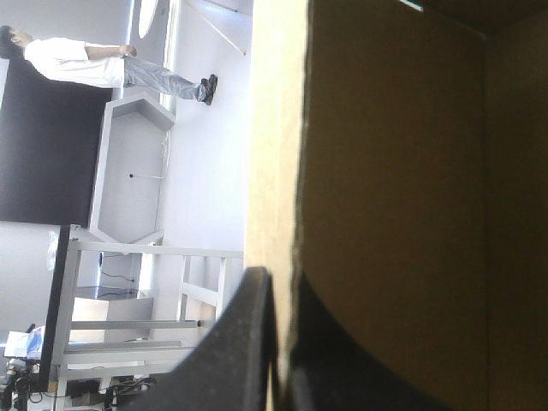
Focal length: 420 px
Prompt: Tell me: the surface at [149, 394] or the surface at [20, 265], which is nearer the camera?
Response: surface at [149, 394]

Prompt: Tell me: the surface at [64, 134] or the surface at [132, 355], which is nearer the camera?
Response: surface at [132, 355]

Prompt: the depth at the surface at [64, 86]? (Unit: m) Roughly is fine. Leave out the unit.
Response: 4.2

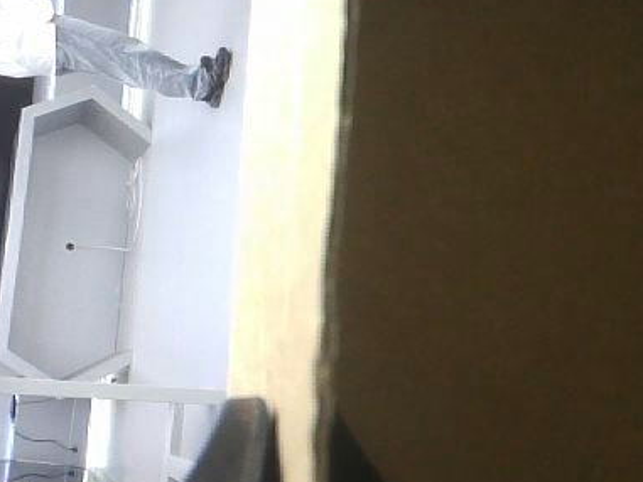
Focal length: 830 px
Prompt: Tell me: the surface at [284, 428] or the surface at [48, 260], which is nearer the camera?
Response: surface at [284, 428]

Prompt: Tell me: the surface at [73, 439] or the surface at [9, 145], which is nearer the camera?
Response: surface at [9, 145]

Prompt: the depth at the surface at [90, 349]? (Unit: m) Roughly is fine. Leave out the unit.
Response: 4.6

